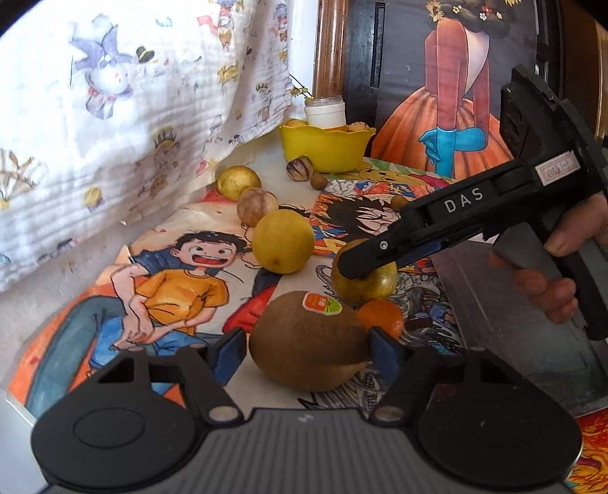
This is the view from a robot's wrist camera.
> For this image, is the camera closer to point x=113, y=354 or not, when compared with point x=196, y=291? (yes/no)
Yes.
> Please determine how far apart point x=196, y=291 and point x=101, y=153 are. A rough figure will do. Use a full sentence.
The segment joining point x=196, y=291 and point x=101, y=153 has a length of 133 mm.
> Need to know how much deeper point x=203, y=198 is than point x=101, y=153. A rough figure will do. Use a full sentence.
Subtracting the depth of point x=101, y=153 from that of point x=203, y=198 gives 250 mm.
